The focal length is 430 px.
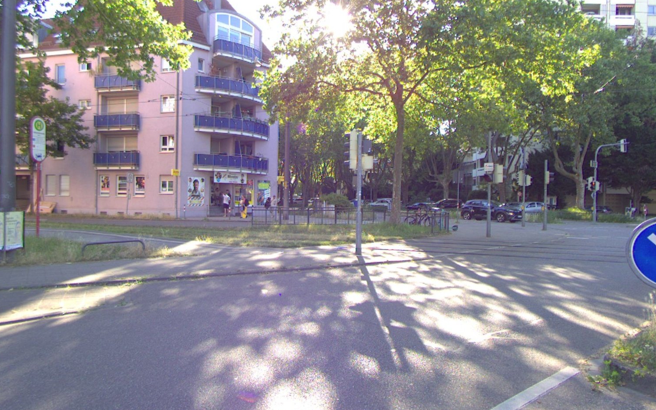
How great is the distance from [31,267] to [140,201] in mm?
23019

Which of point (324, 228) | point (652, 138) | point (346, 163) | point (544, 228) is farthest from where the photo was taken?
point (652, 138)

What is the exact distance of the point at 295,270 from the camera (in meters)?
9.30

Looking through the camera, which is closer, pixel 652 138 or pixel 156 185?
pixel 156 185

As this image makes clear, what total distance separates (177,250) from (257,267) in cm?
363

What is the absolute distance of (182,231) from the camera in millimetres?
17069

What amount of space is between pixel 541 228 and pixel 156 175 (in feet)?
79.7

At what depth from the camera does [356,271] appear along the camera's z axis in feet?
30.9

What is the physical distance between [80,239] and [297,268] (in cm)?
742

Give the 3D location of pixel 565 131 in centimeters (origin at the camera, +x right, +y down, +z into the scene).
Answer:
(2233, -670, 4271)

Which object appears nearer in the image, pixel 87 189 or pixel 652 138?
pixel 87 189

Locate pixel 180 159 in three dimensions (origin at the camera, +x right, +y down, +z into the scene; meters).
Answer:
(-10.50, -3.11, 29.87)

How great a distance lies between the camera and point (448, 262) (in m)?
11.0

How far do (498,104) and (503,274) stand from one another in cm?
1437

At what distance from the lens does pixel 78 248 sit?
10658 millimetres

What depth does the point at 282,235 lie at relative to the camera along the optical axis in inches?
669

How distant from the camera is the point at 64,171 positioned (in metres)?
31.7

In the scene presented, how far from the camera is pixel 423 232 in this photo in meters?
19.1

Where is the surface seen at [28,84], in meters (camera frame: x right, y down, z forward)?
(-20.05, -7.73, 27.30)

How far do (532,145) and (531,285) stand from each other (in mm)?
58273

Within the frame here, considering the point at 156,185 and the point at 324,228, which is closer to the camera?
the point at 324,228

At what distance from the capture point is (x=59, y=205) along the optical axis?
31783 mm

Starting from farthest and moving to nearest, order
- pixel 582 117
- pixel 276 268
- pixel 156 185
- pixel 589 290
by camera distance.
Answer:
pixel 582 117
pixel 156 185
pixel 276 268
pixel 589 290
